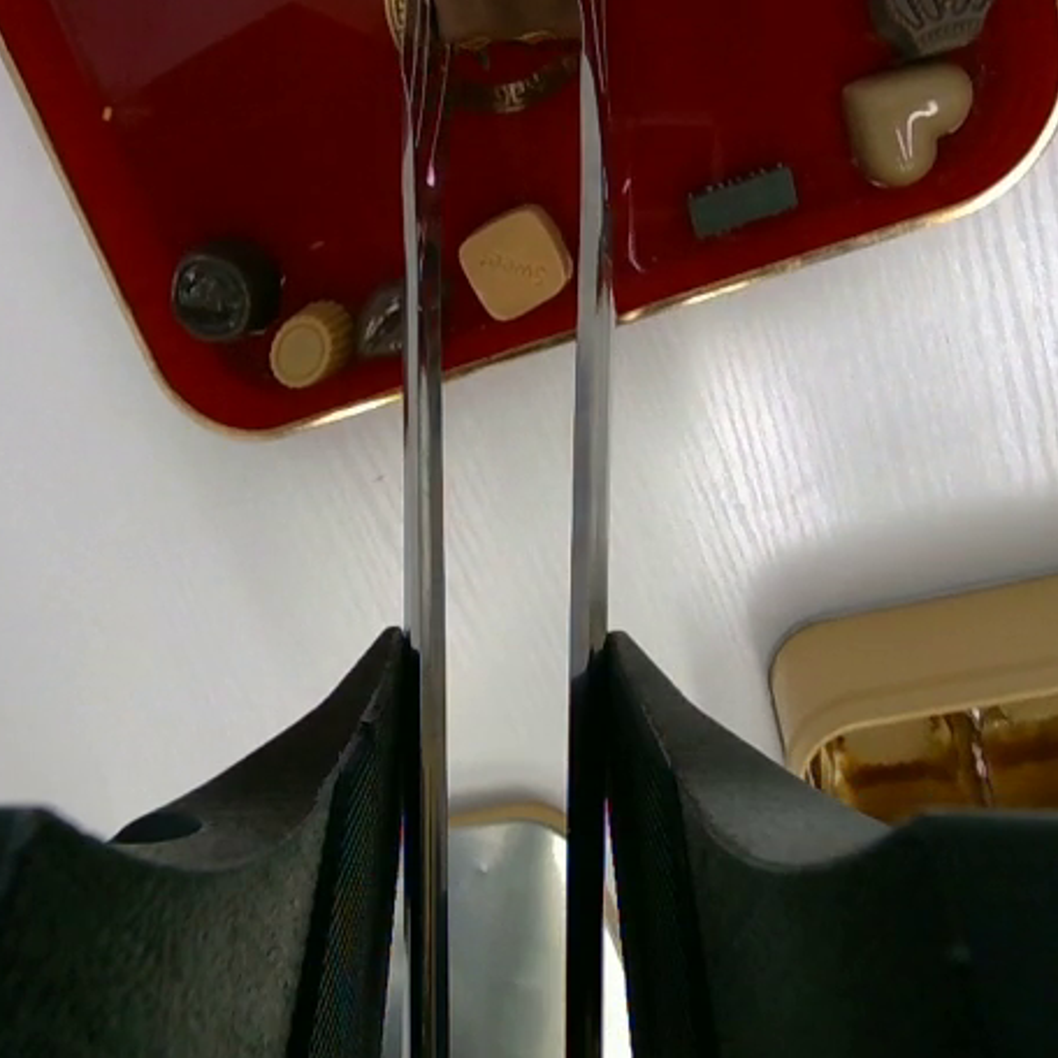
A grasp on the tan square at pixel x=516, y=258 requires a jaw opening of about 2.6 cm.
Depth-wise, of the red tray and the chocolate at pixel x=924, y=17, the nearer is the chocolate.
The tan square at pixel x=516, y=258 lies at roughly 23.5 cm from the camera.
